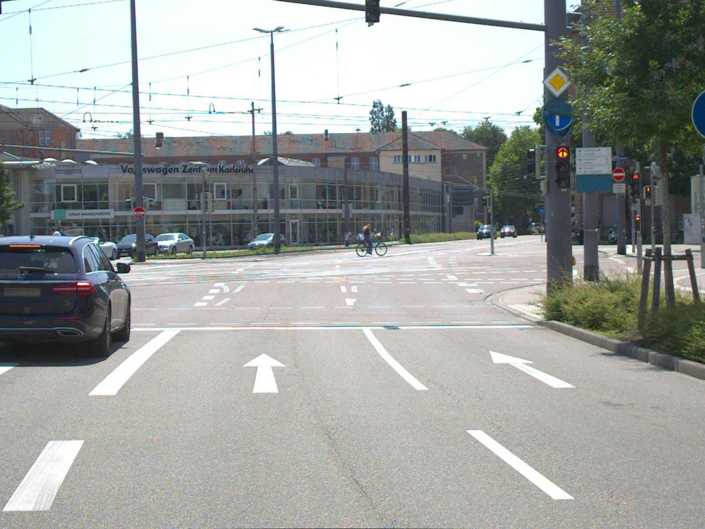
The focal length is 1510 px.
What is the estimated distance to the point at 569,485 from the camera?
934cm

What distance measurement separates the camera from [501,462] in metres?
10.2

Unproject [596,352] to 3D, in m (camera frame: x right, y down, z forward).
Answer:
(3.19, 1.14, 19.74)

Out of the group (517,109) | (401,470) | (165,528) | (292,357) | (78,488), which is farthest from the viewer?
(517,109)

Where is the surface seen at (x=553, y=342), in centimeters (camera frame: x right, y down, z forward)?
(287, 111, 2159)

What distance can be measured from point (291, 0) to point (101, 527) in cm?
2085

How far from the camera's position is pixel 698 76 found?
785 inches

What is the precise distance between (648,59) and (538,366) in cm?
482

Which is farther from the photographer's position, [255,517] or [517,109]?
[517,109]

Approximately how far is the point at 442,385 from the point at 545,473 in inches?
219

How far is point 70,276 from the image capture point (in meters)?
17.8

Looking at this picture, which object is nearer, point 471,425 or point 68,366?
point 471,425

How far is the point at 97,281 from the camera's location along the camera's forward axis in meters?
17.8

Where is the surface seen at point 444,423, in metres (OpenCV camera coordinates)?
(0.74, 1.27, 12.15)

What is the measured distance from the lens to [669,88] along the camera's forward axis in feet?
61.9

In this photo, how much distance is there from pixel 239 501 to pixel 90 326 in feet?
30.4

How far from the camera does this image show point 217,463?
10091mm

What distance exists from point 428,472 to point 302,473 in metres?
0.82

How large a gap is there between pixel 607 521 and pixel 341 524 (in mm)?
1418

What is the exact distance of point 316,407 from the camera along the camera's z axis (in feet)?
43.6

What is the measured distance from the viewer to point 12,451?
1051 cm

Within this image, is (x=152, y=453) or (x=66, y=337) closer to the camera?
(x=152, y=453)

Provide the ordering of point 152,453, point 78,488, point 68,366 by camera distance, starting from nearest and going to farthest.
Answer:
point 78,488, point 152,453, point 68,366
